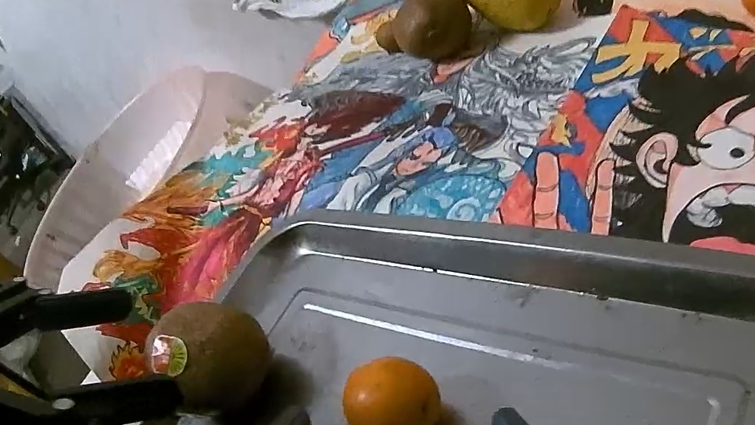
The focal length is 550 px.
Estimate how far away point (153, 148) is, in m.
1.119
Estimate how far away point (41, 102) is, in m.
2.363
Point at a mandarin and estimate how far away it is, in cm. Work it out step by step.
Pixel: (390, 401)
Edges: (345, 384), (440, 421)
Size in the image = √((440 − 345)² + (421 − 384)²) = 102 px
Real size ≈ 3.7 cm
Distance = focal length × real size / size in the image = 550 × 3.7 / 102 = 20.0 cm
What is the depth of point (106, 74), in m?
1.366
